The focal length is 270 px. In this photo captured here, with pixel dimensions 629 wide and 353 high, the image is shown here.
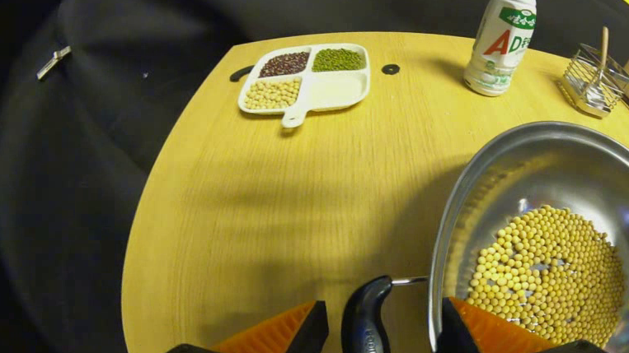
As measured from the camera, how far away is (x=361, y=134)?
261 millimetres

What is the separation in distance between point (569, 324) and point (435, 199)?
0.18m

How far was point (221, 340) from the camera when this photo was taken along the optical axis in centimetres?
16.2

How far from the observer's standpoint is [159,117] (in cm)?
57.9

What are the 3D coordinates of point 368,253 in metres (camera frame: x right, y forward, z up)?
(0.039, 0.188, -0.067)

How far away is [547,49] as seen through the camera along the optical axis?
369mm

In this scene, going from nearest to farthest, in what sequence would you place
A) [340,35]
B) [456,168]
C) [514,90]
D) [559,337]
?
[559,337] → [456,168] → [514,90] → [340,35]

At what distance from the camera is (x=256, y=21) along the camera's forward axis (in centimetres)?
42.6

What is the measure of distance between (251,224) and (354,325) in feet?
0.47

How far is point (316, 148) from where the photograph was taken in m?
0.26

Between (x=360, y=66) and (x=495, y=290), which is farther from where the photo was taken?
(x=360, y=66)

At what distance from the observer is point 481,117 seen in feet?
0.83

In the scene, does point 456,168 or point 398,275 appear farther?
point 456,168

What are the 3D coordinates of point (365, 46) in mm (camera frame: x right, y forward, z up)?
(72, 386, 247)

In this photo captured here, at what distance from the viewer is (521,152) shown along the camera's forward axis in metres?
0.15

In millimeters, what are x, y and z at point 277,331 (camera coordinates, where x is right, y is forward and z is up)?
(-23, 106, -83)

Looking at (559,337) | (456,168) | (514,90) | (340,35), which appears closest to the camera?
(559,337)

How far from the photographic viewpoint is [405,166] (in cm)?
23.0

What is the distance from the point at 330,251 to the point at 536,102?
35.2cm

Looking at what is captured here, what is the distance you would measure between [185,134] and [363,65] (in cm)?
24.9

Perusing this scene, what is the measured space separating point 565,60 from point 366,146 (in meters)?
0.57

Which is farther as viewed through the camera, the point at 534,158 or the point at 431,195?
the point at 431,195

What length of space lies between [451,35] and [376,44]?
0.667 feet
